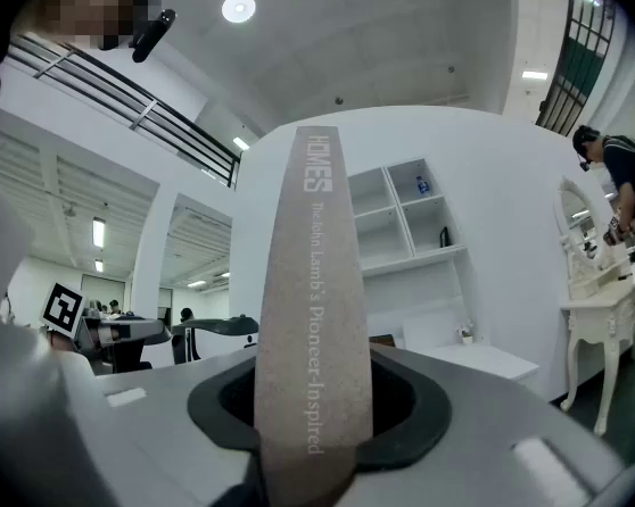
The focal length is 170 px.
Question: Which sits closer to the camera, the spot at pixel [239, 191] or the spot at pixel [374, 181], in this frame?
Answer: the spot at pixel [374, 181]

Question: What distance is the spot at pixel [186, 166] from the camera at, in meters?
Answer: ~1.55 metres

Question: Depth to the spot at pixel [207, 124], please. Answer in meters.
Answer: ~2.81 metres

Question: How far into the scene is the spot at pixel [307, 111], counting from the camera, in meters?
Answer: ~3.61 metres

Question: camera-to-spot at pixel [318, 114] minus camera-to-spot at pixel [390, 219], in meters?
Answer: ~2.57 metres

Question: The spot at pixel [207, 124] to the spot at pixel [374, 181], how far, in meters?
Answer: ~3.93 metres

